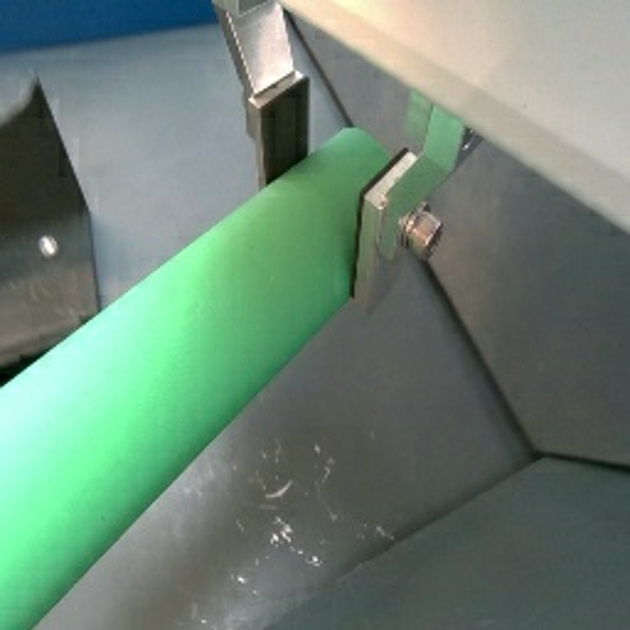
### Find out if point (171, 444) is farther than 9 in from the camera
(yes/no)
No.

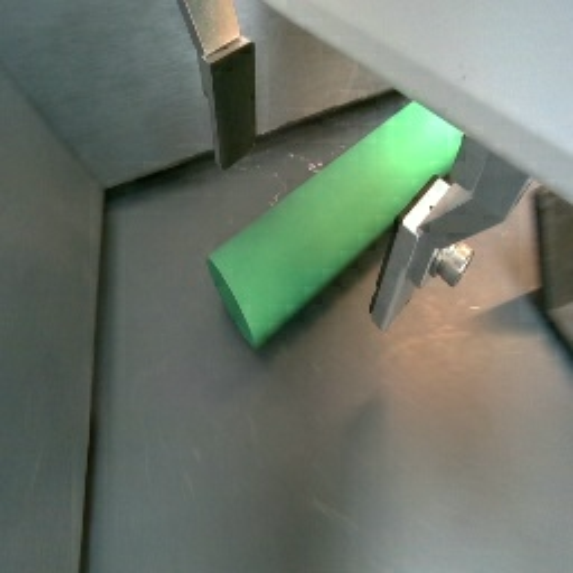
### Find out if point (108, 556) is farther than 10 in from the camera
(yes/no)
No.

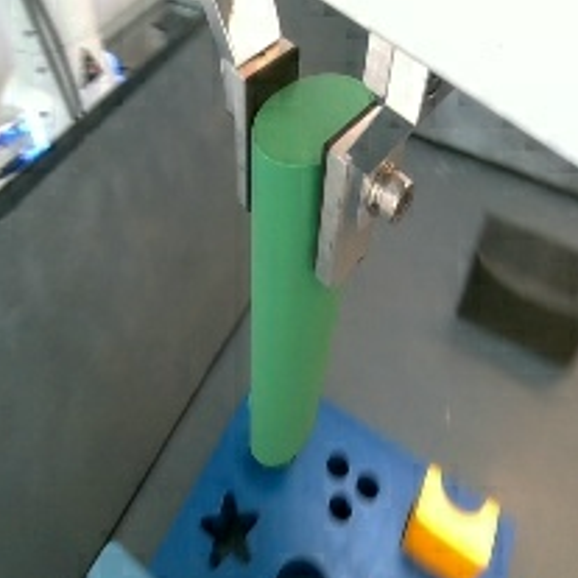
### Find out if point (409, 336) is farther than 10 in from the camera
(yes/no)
Yes.

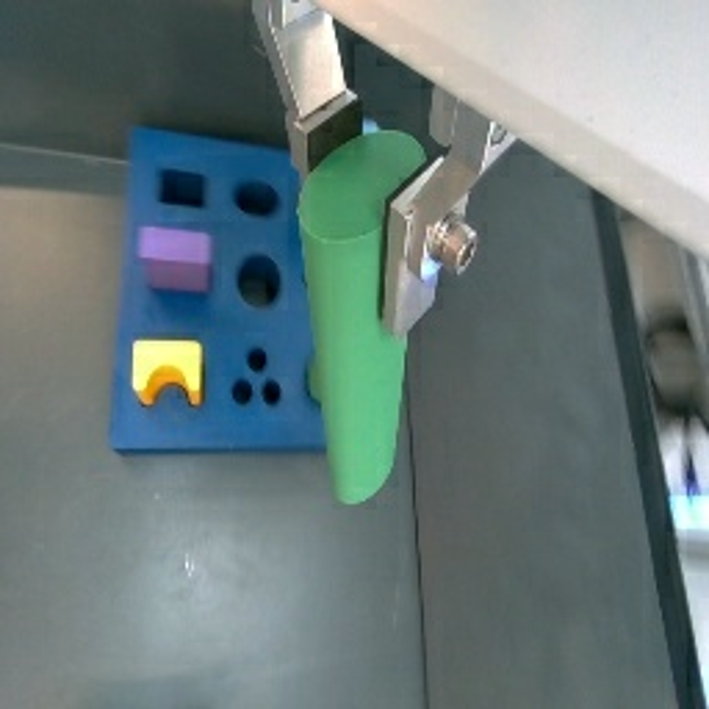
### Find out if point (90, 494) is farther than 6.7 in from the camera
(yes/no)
Yes.

